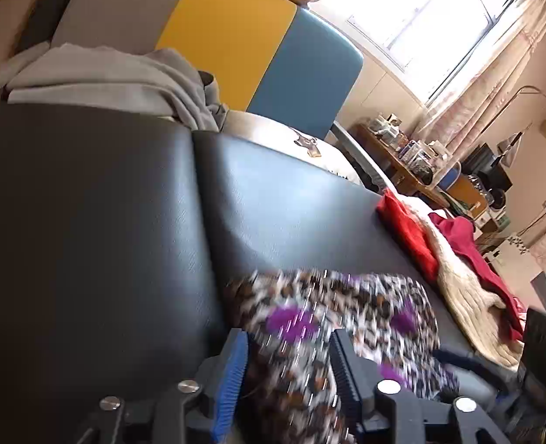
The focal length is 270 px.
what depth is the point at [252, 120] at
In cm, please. The camera is 80.8cm from the point at [252, 120].
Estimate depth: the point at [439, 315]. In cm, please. It's about 37.6cm away.
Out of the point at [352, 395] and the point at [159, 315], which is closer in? The point at [352, 395], it seems.
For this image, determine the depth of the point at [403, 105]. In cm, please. Depth: 146.9cm.
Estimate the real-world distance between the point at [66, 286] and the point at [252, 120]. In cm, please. About 76.3cm apart.
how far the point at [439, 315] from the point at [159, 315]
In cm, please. Roughly 43.2cm in a straight line.
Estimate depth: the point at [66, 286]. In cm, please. Approximately 13.9cm.
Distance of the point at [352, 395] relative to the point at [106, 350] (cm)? 14.2cm
